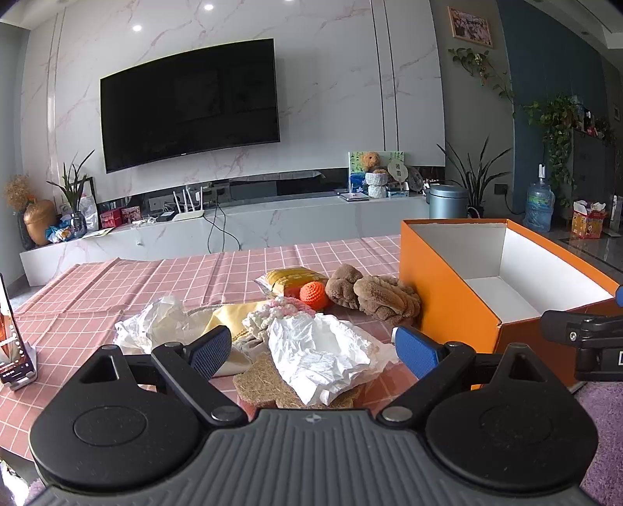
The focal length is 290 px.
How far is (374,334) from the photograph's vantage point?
1.213 feet

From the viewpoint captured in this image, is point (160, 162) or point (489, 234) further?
point (160, 162)

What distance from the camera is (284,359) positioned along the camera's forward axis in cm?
25.8

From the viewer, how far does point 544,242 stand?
13.30 inches

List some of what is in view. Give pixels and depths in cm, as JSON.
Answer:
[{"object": "brown plush toy", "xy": [373, 293], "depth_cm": 33.9}, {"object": "orange cardboard box", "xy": [440, 288], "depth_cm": 29.8}, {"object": "orange crocheted ball", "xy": [313, 294], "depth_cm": 40.8}, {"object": "flat tan fibre mat", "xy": [256, 383], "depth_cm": 25.8}, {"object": "crumpled white plastic bag", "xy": [322, 359], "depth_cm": 24.5}, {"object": "pink checked tablecloth", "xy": [155, 280], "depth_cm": 57.3}]

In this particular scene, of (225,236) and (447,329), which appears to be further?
(225,236)

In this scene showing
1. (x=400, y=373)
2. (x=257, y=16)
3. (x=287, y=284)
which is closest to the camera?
(x=400, y=373)

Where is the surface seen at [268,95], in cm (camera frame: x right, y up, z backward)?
(-27.3, 99.8, -154.2)

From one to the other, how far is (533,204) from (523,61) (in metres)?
1.34

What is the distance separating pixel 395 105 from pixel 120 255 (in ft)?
6.88

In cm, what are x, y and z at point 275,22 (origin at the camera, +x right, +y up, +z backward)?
(-24.8, 157.9, -144.1)

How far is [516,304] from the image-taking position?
387 mm

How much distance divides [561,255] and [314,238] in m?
1.49

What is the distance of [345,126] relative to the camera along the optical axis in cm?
176.3

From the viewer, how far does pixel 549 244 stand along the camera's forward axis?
325 mm

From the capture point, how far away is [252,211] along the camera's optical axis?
164.9 centimetres

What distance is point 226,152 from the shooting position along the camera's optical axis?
1.73 metres

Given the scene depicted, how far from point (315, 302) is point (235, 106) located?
1.59 meters
